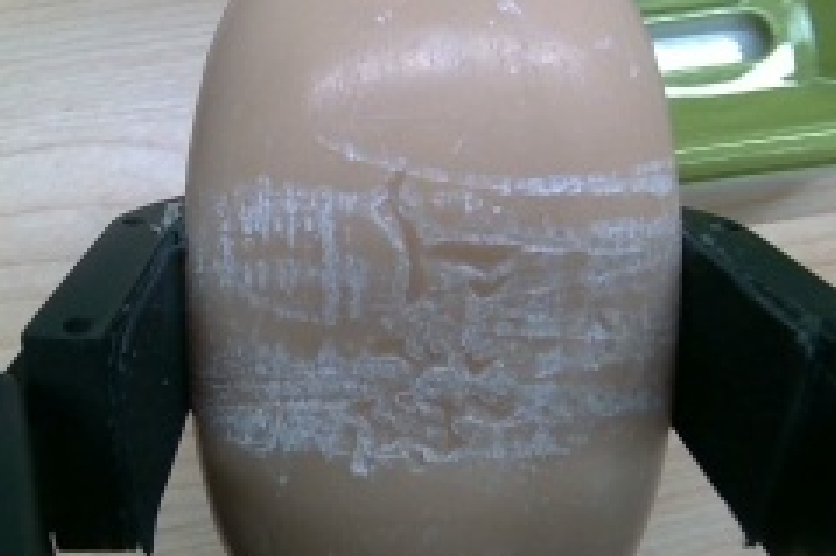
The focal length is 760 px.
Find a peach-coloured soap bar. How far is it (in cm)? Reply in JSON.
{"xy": [431, 180], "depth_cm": 7.3}
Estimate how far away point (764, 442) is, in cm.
7.1
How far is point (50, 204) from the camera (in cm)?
16.7
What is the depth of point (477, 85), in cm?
7.3
